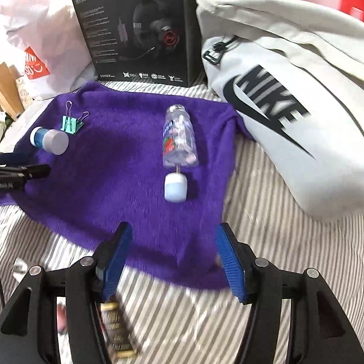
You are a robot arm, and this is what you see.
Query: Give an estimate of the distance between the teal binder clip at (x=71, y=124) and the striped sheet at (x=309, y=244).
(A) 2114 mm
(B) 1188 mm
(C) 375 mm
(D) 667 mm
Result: (C) 375 mm
